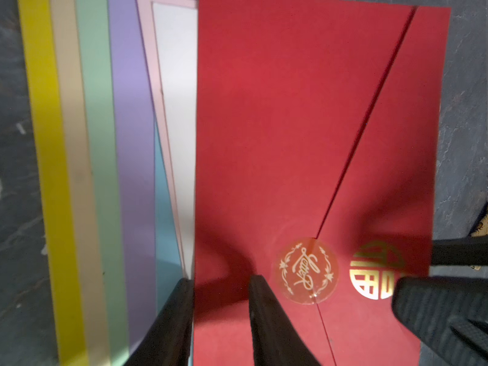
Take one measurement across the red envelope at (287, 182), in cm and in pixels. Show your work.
Physical size ≈ 11.1 cm
Endpoints: (196, 181), (434, 185)
Size in the image = √((434 - 196)² + (185 - 181)²) = 238 px
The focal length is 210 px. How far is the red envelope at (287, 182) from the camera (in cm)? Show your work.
Distance = focal length × physical size / size in the image = 210 × 11.1 / 238 = 9.8 cm
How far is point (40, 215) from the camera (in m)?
0.073
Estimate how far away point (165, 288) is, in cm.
9.4
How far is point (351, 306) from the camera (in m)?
0.097
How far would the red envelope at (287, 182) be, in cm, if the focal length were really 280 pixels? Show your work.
Distance = focal length × physical size / size in the image = 280 × 11.1 / 238 = 13.1 cm
